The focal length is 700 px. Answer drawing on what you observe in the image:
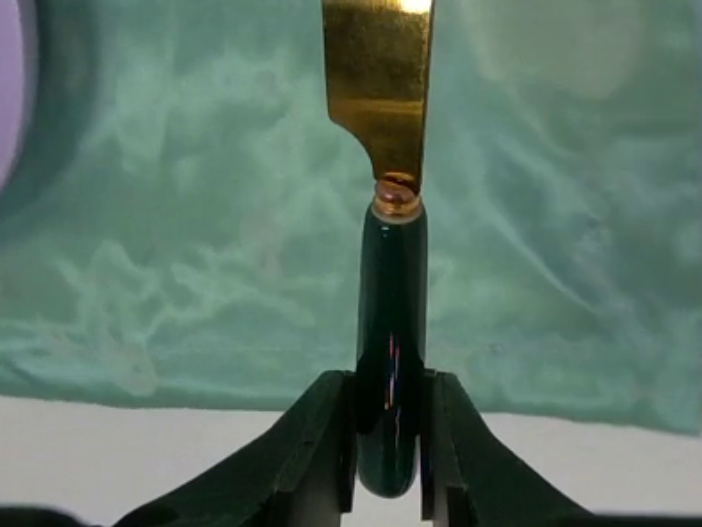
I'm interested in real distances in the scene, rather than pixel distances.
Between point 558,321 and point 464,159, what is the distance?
61 millimetres

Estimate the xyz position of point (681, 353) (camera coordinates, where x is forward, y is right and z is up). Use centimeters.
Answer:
(21.0, 10.4, -2.8)

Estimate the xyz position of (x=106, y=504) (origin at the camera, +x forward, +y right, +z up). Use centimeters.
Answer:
(33.7, -11.6, -11.5)

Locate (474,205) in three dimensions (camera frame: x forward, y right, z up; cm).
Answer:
(21.9, 3.9, 1.8)

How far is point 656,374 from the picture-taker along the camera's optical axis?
0.214 meters

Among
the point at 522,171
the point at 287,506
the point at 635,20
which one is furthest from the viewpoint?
the point at 522,171

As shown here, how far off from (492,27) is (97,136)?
143mm

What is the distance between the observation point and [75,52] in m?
0.247

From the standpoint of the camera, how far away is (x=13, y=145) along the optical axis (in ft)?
0.812

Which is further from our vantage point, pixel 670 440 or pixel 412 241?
pixel 670 440

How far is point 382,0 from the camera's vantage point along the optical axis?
9.9 centimetres

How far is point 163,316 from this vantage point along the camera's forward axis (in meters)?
0.269

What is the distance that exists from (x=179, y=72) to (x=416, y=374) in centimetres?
15.0

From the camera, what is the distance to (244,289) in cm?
25.6

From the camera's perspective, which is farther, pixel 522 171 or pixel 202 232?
pixel 202 232

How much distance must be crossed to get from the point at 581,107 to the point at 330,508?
0.521 ft

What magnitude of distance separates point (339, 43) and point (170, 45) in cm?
14.8

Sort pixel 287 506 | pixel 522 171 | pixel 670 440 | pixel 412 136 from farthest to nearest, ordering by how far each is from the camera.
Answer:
pixel 670 440, pixel 522 171, pixel 412 136, pixel 287 506

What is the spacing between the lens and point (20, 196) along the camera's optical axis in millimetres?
274

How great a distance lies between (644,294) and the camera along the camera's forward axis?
210 millimetres

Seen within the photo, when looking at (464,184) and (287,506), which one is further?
(464,184)

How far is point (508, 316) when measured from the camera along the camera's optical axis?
0.227m

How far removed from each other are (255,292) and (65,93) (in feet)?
0.312
